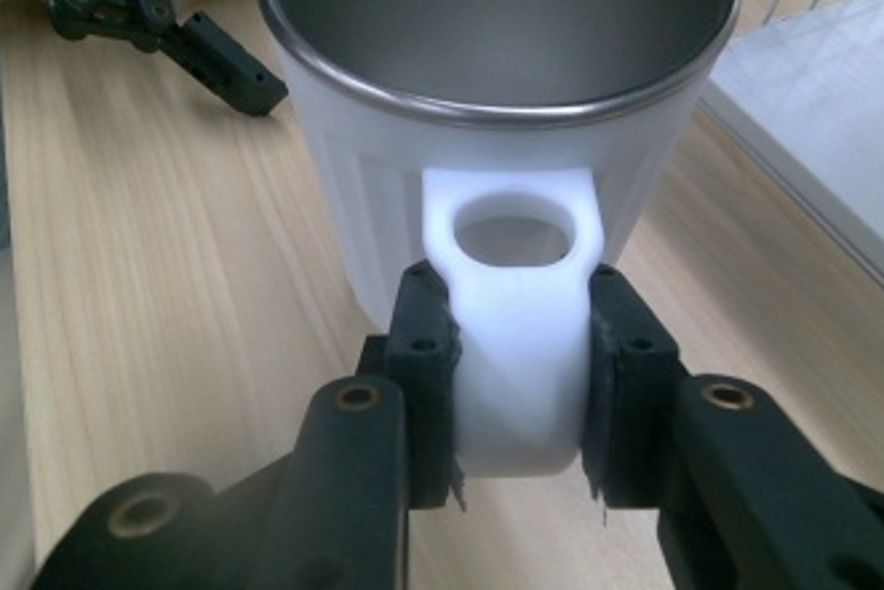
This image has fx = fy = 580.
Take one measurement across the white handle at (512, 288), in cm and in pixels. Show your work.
Physical size ≈ 4.3 cm
Endpoints: (512, 172), (512, 473)
Size in the image = 473 − 172 = 301 px
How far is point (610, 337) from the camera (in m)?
0.075
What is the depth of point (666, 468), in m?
0.074
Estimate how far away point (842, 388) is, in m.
0.168
